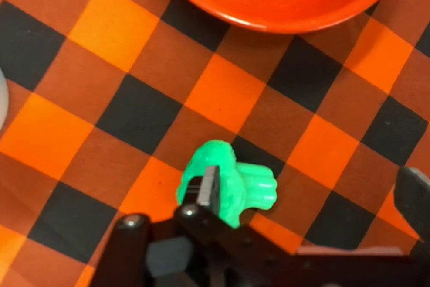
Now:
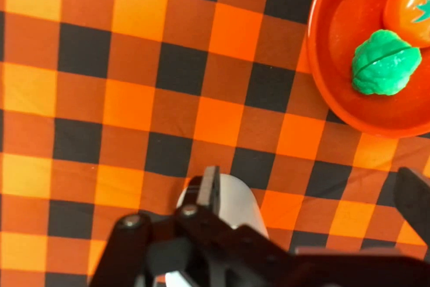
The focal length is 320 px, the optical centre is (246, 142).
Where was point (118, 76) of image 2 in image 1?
out of view
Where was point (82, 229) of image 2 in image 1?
out of view
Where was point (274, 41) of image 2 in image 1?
out of view
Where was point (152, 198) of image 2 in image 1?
out of view
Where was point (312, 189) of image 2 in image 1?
[117, 116]
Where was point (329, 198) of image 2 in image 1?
[141, 142]
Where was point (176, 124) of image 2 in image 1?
out of view
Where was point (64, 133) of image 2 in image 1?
out of view
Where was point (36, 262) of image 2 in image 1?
out of view
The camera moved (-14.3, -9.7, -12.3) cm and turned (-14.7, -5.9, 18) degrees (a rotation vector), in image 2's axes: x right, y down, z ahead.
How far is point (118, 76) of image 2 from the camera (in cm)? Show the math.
Match in image 1: out of view, so can't triangulate
Depth by eye ≈ 28.5 cm
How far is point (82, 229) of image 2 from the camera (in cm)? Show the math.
Match in image 1: out of view, so can't triangulate
Depth by eye ≈ 32.2 cm
